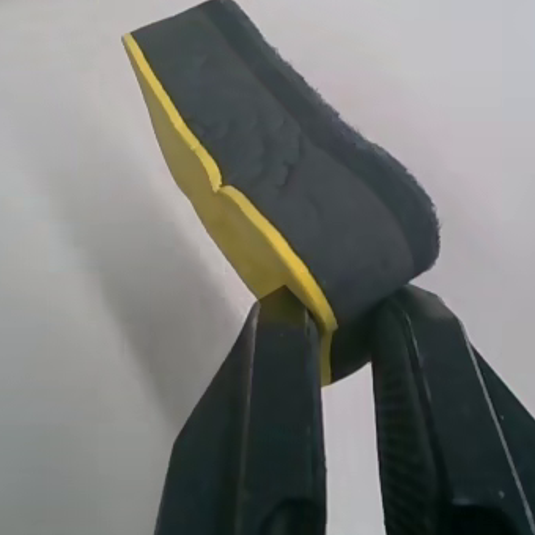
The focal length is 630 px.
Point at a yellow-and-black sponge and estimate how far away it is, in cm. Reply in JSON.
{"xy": [269, 170], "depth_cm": 10.0}
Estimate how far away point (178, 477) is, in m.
0.062
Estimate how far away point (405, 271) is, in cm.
9.0
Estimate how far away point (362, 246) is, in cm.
9.1
